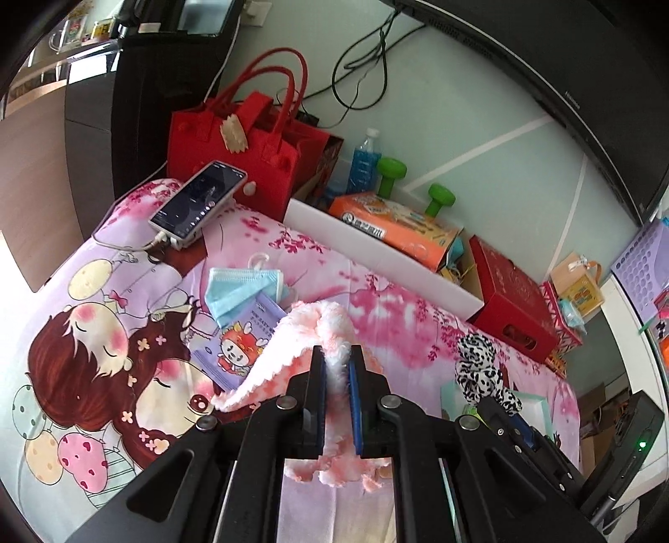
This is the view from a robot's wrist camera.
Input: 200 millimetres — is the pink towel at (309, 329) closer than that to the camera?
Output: Yep
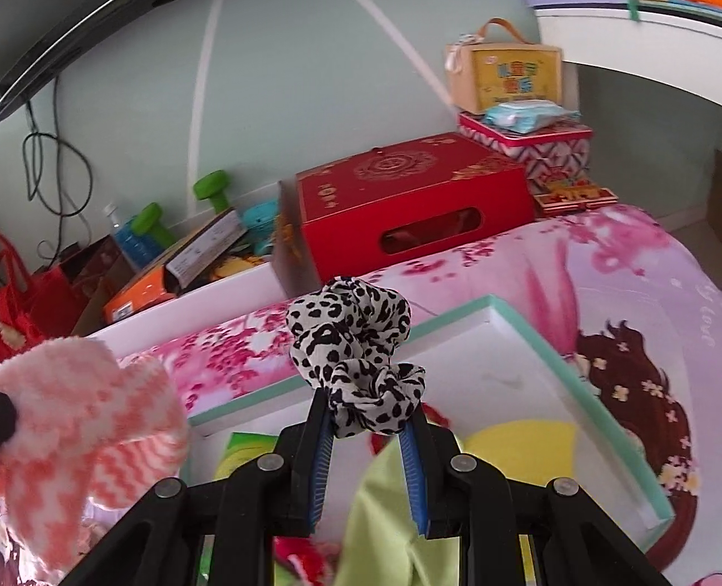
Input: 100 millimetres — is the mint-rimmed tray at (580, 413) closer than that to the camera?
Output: Nope
